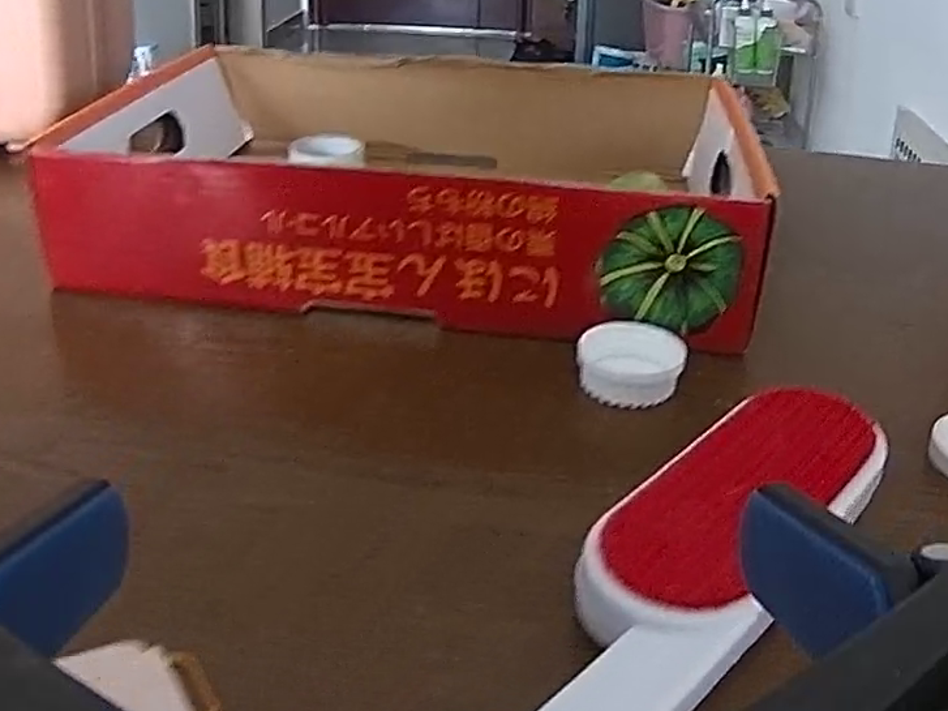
**Question:** In the image, should the white bottle cap at 629,359 move up or down to reach the red cardboard box at 407,236?
**Answer:** up

**Question:** For horizontal centring in the photo, must the white bottle cap at 629,359 travel left or right?
**Answer:** left

**Question:** Considering only width, is the white bottle cap at 629,359 narrow enough to pass between fingers opened to 70 mm? Return a boolean.
**Answer:** true

